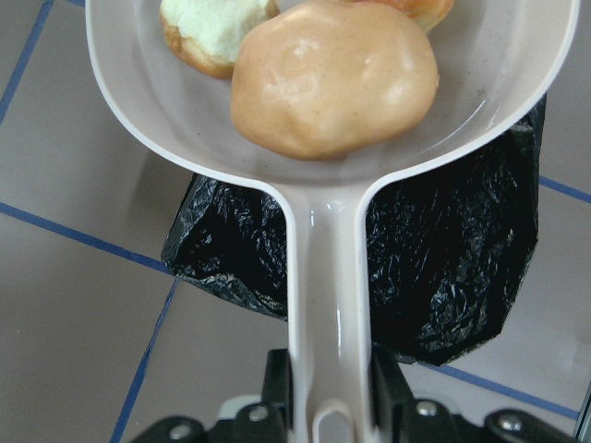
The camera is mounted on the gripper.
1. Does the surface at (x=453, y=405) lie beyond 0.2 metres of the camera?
Yes
